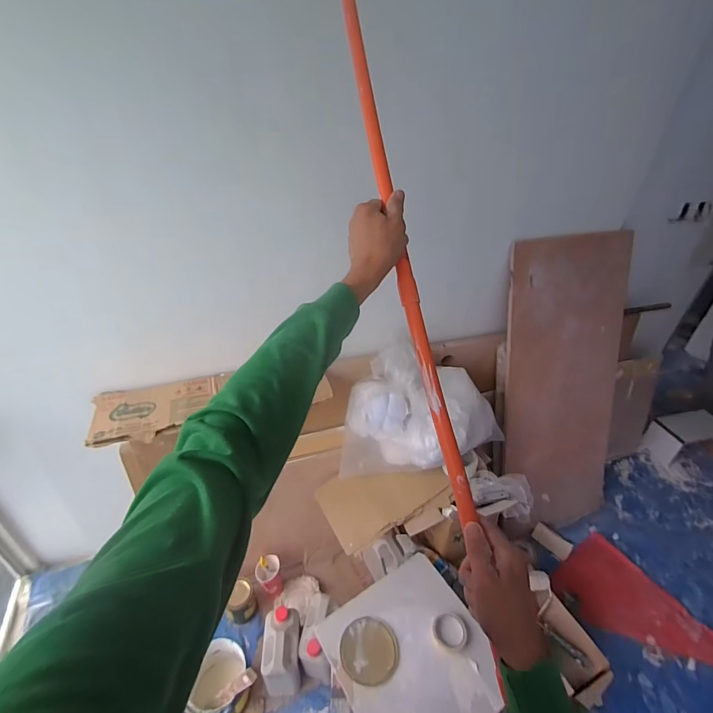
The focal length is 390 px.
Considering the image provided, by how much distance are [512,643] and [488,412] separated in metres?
1.08

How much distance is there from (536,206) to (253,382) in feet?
4.97

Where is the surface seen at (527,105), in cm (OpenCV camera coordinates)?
(58.0, -84.9, 132.3)

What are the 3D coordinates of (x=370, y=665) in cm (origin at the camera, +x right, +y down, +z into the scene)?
(3.9, 83.7, 105.9)

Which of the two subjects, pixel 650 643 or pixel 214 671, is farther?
pixel 650 643

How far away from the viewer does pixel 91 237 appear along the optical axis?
110.4cm

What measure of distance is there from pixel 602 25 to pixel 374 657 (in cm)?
195.8

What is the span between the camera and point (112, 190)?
42.12 inches

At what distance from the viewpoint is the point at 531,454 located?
165.8 centimetres

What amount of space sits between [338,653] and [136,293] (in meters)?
1.22

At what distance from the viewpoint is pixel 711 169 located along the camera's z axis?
1.61 meters

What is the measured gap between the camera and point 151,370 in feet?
4.38

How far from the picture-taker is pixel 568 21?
1.19 m

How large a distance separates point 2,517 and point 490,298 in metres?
1.95

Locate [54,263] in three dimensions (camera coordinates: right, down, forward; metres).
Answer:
(-0.840, -0.260, 1.090)

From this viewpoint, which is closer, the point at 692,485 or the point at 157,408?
the point at 157,408

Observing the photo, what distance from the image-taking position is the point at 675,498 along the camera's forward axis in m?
2.04

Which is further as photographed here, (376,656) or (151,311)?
(151,311)

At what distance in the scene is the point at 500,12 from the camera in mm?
1205

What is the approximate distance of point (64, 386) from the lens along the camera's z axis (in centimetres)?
119.9

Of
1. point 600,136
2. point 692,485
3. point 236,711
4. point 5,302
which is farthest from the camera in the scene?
point 692,485

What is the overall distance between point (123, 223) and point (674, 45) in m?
1.77

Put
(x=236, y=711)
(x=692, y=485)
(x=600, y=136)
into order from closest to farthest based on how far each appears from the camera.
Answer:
(x=236, y=711), (x=600, y=136), (x=692, y=485)
